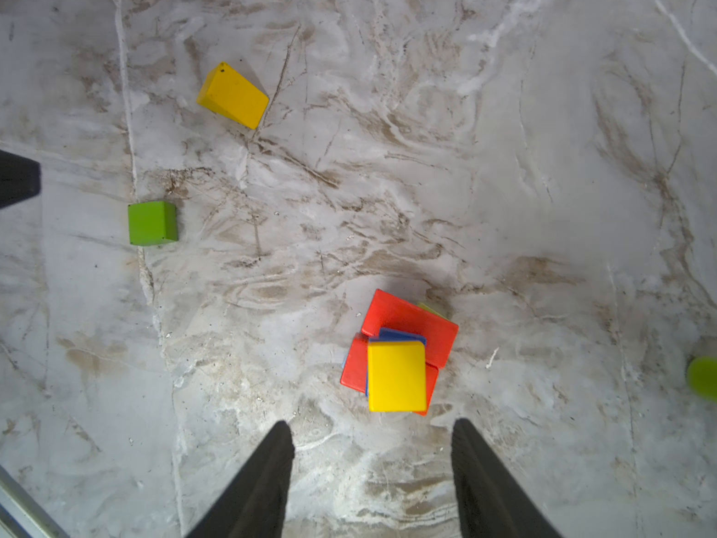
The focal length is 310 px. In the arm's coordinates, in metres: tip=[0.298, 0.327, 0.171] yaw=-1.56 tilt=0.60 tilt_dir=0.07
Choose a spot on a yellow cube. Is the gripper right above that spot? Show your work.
Yellow cube: pixel (396, 375)
Going straight down, the gripper lands at: (374, 383)
Offset right in the image ≈ 0.011 m
Offset up in the image ≈ 0.003 m
Image right, in the arm's axes = (cos(yaw), sin(yaw)) = (cos(-1.56), sin(-1.56)) = (0.011, -1.000)
Image up, in the arm's axes = (-sin(yaw), cos(yaw)) = (1.000, 0.011)
Move = offset right × image right + offset up × image up = 0.011 × (0.011, -1.000) + 0.003 × (1.000, 0.011) = (0.003, -0.011) m
Target = tip + move = (0.298, 0.327) + (0.003, -0.011) = (0.301, 0.316) m
Distance to move = √(0.003² + (-0.011)²) = 0.011 m
Lined up (within 0.02 m)? 0.011 < 0.02, so yes
